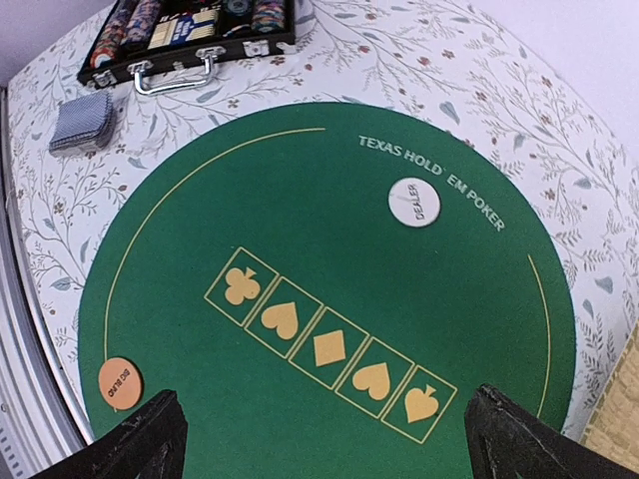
Q: In the image, does the orange disc appear up or down from the black case located at (x=158, y=60)?
[A] up
[B] down
A: [B]
Q: Which side of the frame must the orange disc be shifted toward so it is in line with the gripper?
[A] right
[B] left
A: [A]
Q: Is the gripper to the left or right of the black case located at (x=158, y=60) in the image?
[A] right
[B] left
A: [A]
